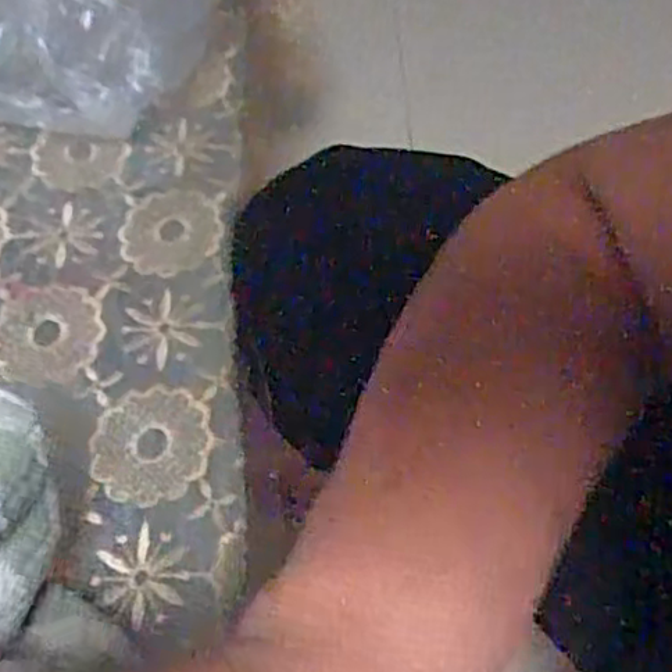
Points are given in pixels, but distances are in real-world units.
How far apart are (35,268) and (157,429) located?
11.2 cm

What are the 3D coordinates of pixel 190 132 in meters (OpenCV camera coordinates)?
(-0.080, -0.113, 0.474)

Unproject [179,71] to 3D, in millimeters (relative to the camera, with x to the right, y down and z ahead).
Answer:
(-88, -151, 483)

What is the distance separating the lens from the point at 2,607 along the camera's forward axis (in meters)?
0.286

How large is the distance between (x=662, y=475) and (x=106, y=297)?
0.263 m

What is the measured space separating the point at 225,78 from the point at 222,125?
0.037 meters

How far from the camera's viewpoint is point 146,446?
37.5cm

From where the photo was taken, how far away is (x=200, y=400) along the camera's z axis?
1.271ft

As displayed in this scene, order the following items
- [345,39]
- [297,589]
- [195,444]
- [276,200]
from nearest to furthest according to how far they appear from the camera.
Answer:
[297,589]
[195,444]
[276,200]
[345,39]

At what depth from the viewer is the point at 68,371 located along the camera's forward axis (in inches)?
15.67

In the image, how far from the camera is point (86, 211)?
1.460 ft

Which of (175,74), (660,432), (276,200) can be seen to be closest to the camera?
(660,432)

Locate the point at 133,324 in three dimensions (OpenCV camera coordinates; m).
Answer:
(-0.095, -0.007, 0.409)

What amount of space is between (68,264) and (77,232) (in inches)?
0.79

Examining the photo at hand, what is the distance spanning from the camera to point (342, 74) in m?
0.929

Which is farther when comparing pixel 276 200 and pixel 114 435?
pixel 276 200

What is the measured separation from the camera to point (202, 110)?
0.483 m

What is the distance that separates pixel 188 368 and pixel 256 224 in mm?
84

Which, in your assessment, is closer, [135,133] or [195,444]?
[195,444]

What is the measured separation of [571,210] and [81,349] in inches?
9.05

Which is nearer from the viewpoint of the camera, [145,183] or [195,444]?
[195,444]

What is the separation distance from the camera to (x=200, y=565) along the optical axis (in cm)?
35.3

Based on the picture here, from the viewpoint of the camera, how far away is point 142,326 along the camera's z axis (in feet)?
1.341
